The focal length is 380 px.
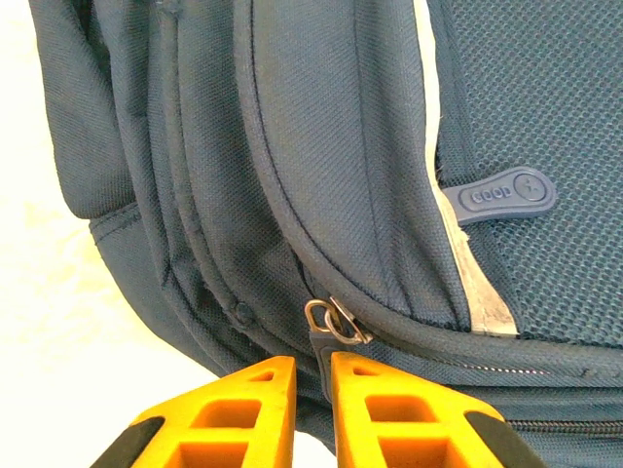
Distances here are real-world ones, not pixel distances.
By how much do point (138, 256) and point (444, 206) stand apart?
104 mm

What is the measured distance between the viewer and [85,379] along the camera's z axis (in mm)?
164

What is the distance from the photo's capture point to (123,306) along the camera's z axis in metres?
0.172

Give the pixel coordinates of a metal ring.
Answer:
(329, 322)

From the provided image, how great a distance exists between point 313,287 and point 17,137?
18.7cm

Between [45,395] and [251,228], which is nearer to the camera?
[251,228]

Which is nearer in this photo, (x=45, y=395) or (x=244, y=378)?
(x=244, y=378)

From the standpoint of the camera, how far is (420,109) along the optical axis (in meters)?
0.086

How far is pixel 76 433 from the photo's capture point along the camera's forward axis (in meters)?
0.159

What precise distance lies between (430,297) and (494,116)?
0.186ft

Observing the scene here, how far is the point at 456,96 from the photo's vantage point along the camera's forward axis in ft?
0.337

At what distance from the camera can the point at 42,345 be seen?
166 mm

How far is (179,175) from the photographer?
0.327ft

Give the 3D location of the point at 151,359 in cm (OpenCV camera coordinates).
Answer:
(-6.9, 5.6, 16.7)

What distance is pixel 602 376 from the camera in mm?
77

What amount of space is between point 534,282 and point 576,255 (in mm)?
14

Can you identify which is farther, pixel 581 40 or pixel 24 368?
pixel 24 368

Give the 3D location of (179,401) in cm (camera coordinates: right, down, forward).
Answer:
(-2.3, 3.1, 6.9)
